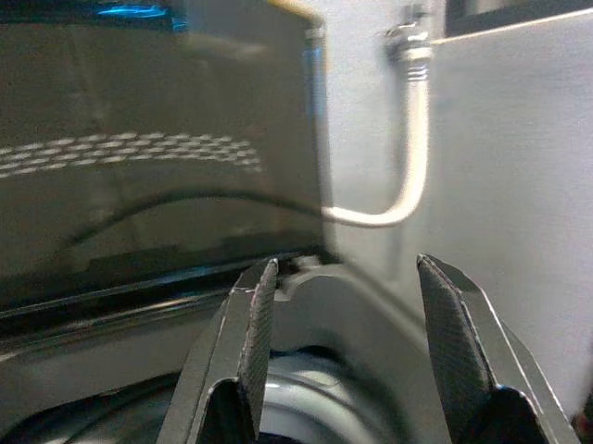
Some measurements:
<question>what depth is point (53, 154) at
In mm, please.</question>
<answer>Its depth is about 338 millimeters.</answer>
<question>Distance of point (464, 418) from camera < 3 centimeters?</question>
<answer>no</answer>
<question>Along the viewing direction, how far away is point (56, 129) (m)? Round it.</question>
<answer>Close to 0.33 meters.</answer>
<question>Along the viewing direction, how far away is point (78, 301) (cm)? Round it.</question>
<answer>Somewhere near 37 centimeters.</answer>
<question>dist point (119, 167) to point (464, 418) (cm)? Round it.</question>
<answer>About 37 centimeters, straight-line.</answer>
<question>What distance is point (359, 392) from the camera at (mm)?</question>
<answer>Roughly 426 millimeters.</answer>
